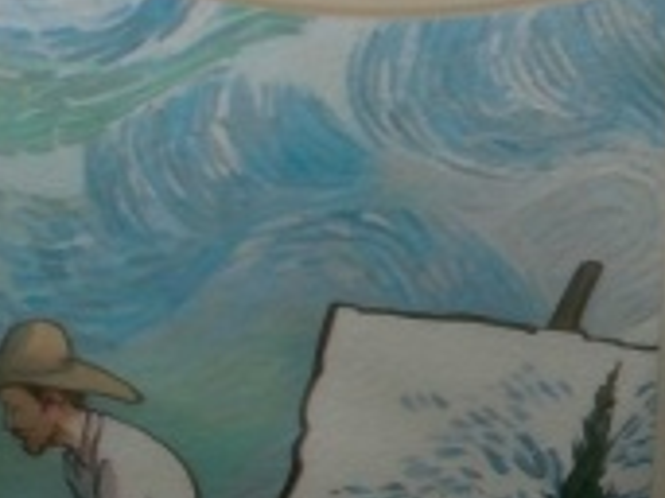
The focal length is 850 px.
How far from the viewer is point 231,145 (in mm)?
72

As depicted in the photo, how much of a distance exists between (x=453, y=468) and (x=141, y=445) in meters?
0.027

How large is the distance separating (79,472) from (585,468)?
0.145ft

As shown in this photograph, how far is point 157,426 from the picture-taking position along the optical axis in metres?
0.072

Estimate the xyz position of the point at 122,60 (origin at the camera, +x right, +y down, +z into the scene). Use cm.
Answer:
(-1.8, -1.6, 7.0)

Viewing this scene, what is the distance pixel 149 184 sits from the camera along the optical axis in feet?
0.233

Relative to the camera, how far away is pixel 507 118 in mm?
77

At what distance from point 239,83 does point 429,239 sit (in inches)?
0.84

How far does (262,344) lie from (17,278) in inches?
0.86

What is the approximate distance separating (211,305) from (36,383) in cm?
1.7

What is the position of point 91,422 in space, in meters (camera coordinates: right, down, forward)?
(-0.021, 0.015, 0.071)

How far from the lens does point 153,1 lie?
0.071 meters

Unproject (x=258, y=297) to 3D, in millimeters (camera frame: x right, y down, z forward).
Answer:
(-7, 4, 73)

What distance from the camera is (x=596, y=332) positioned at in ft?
0.257

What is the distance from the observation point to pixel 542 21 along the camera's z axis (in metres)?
0.078

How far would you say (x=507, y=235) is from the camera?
3.03 inches

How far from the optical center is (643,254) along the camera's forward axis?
8.0 centimetres
